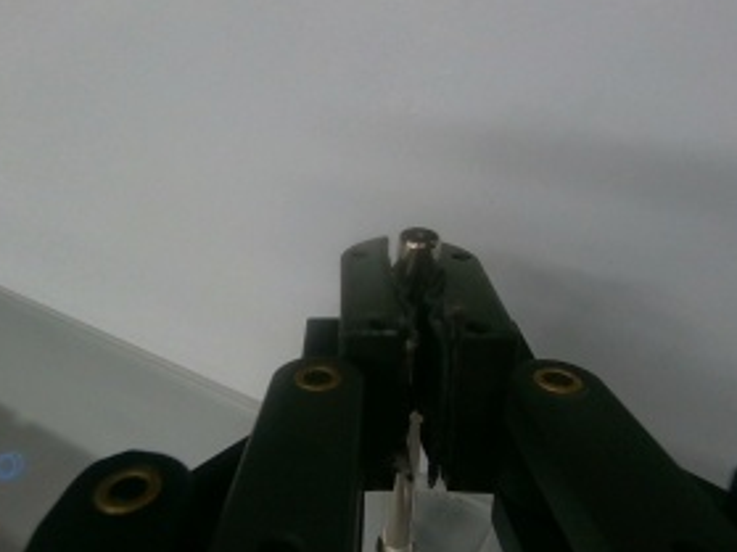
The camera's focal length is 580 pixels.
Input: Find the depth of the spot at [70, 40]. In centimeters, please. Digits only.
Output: 25.6
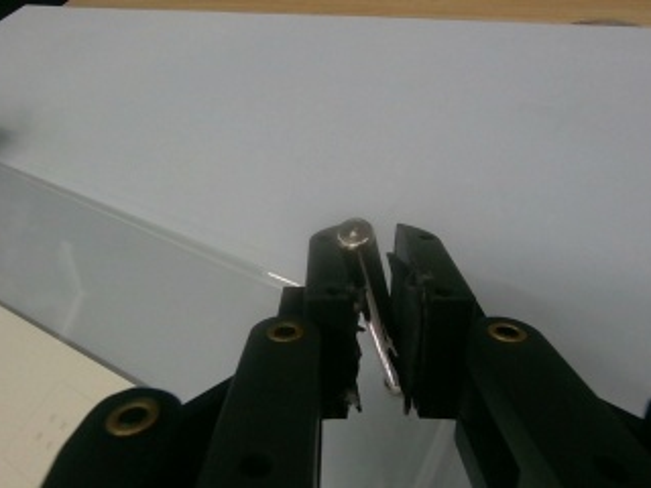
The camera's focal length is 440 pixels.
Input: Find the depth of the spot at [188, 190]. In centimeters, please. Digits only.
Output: 20.6
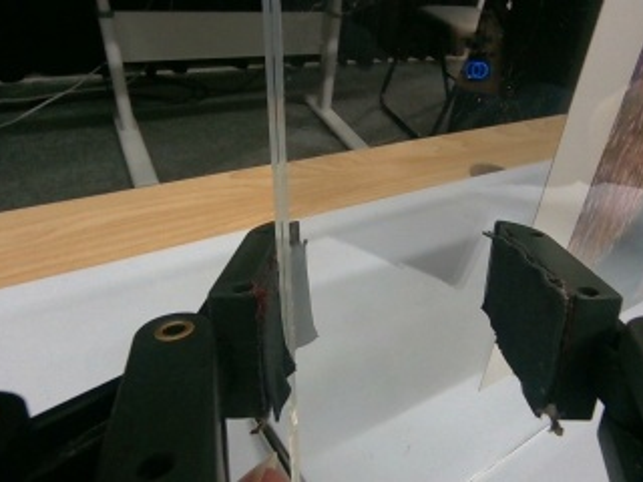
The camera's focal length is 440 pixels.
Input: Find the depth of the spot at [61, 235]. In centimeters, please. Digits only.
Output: 29.8
